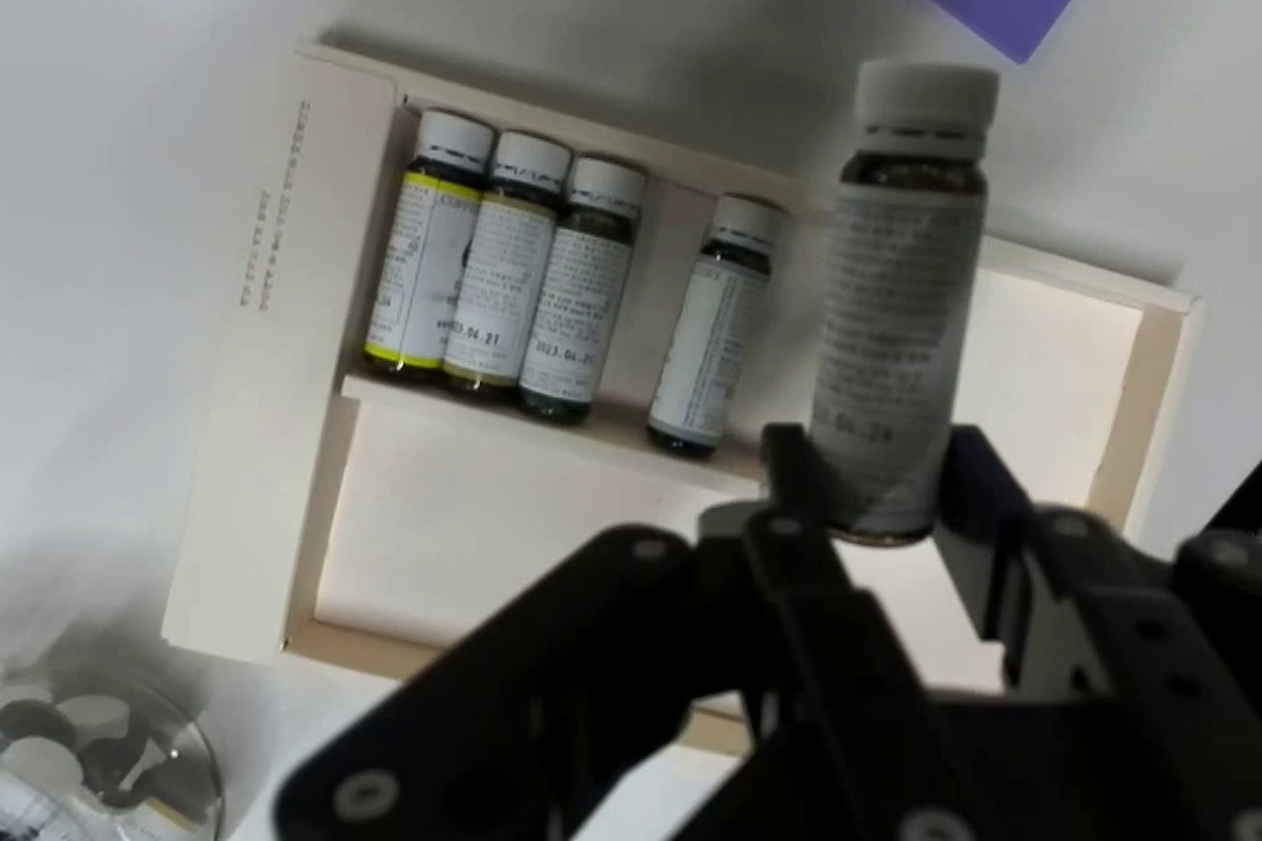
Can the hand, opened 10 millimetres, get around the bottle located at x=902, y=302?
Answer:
No
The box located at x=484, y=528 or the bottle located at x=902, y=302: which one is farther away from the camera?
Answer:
box
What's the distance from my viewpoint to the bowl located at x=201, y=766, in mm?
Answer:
308
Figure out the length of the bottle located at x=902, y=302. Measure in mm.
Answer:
80
